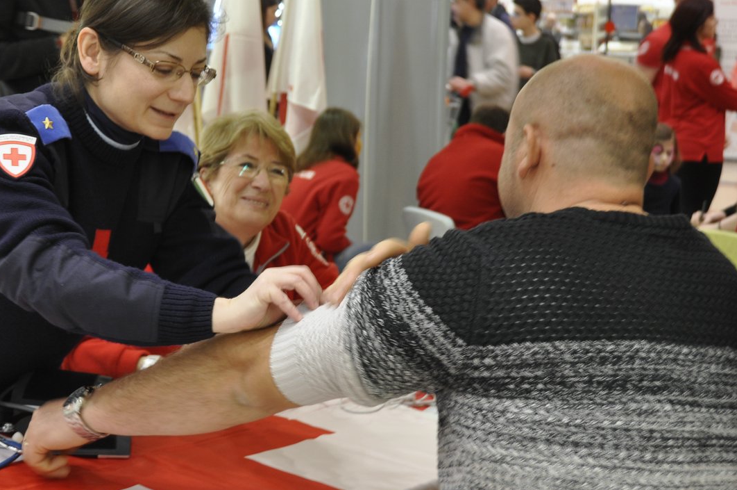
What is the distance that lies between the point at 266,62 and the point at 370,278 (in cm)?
467

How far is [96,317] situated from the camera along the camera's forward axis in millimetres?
1286

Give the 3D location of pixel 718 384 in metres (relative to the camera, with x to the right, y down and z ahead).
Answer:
(0.40, 0.16, 1.18)

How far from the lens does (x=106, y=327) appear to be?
1.30 meters

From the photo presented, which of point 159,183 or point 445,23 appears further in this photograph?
point 445,23

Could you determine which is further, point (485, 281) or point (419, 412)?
point (419, 412)

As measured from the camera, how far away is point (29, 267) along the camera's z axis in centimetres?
128

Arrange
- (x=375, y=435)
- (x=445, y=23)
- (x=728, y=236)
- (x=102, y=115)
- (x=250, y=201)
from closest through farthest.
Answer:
(x=102, y=115) < (x=375, y=435) < (x=250, y=201) < (x=728, y=236) < (x=445, y=23)

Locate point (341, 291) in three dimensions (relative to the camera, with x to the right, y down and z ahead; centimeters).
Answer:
(-4, 6, 130)

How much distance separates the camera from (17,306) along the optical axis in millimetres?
1474

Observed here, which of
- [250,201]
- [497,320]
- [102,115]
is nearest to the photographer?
[497,320]

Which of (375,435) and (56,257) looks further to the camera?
(375,435)

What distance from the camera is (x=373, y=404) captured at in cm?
122

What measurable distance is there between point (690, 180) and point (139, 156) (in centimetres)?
448

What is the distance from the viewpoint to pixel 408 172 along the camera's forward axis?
17.1 ft

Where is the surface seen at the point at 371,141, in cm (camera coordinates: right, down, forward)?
(2, -54, 519)

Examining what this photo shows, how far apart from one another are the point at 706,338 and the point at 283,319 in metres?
0.55

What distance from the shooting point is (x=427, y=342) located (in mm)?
1133

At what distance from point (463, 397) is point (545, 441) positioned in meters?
0.11

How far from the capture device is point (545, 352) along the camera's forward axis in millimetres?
1117

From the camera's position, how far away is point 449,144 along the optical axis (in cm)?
444

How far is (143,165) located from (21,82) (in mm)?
1867

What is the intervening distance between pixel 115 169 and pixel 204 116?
2842mm
